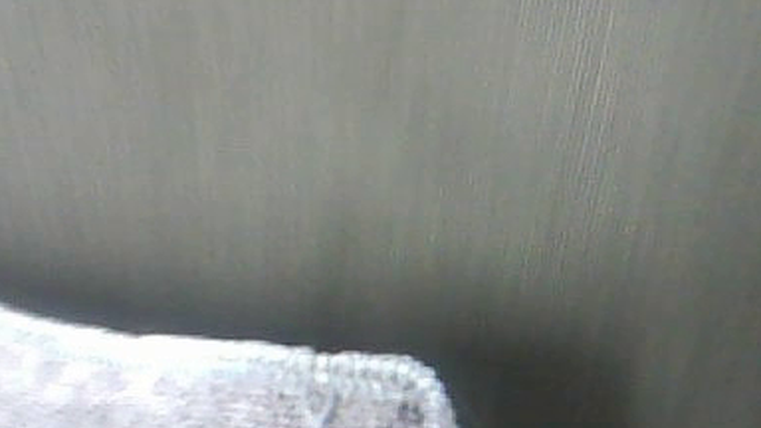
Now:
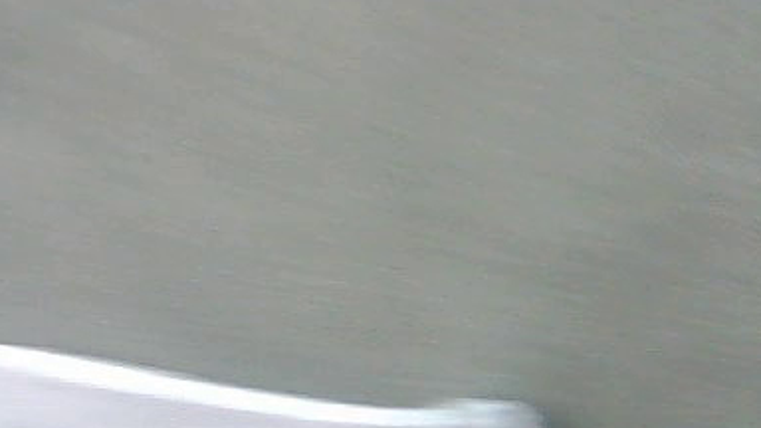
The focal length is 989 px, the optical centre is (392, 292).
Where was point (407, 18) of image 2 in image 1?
out of view
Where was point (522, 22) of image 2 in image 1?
out of view
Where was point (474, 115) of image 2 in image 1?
out of view
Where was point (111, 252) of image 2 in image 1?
out of view
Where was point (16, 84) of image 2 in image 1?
out of view
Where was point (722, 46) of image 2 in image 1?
out of view
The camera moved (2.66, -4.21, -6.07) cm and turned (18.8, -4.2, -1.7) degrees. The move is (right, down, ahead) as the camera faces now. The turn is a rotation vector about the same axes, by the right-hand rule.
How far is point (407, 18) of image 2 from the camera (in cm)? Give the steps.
Same point in image 1: out of view, so can't triangulate
Depth ≈ 32.4 cm
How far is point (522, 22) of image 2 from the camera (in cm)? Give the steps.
Same point in image 1: out of view, so can't triangulate
Depth ≈ 31.3 cm
